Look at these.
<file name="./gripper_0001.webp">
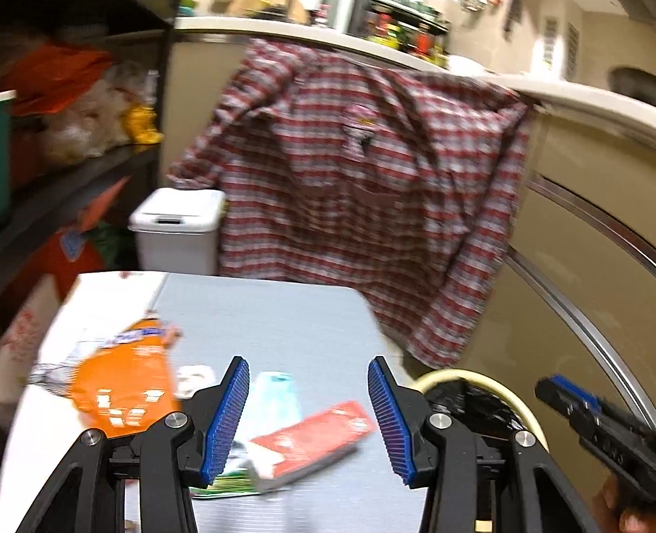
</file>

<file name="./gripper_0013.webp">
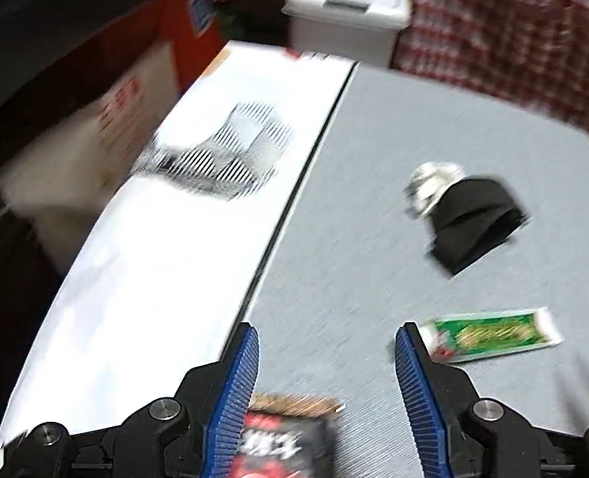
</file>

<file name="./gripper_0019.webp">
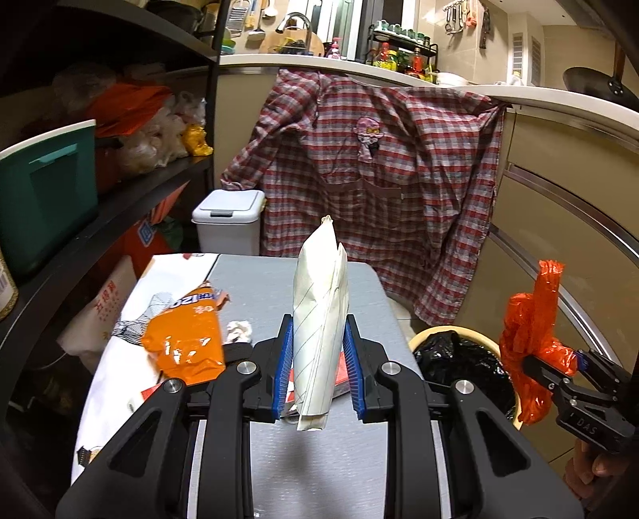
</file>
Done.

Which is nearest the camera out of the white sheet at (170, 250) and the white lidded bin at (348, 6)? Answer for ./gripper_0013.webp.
the white sheet
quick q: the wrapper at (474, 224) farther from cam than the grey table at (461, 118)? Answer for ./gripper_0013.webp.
no
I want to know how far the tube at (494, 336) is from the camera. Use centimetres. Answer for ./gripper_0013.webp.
21.6 cm
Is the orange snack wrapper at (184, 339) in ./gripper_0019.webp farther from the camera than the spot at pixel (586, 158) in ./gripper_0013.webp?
no
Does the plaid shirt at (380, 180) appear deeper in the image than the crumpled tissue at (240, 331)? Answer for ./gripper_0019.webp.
yes
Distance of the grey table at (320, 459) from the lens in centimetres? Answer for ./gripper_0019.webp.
20.3 cm
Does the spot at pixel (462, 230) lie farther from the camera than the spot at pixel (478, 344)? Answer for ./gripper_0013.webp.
yes
